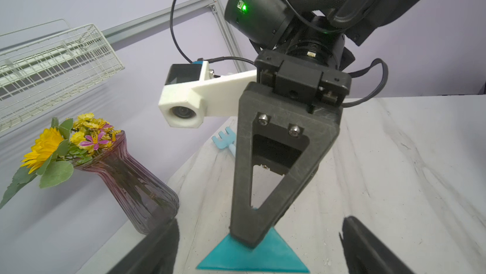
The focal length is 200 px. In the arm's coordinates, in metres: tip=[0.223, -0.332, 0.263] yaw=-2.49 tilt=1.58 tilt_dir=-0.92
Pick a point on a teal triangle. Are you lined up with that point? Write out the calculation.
Teal triangle: pixel (260, 259)
Going straight down, the gripper lands at: (274, 251)
Gap right in the image ≈ -0.009 m
Gap up in the image ≈ -0.002 m
Image right, in the arm's axes = (cos(yaw), sin(yaw)) = (cos(-2.49), sin(-2.49)) = (-0.795, -0.606)
Image up, in the arm's axes = (-sin(yaw), cos(yaw)) = (0.606, -0.795)
Move = gap right · image right + gap up · image up = -0.009 · (-0.795, -0.606) + (-0.002) · (0.606, -0.795) = (0.006, 0.007) m
Goal = tip + move = (0.223, -0.332) + (0.006, 0.007) = (0.229, -0.325) m
Length of the move = √(0.006² + 0.007²) = 0.009 m
Lined up (within 0.02 m)? 0.009 < 0.02, so yes
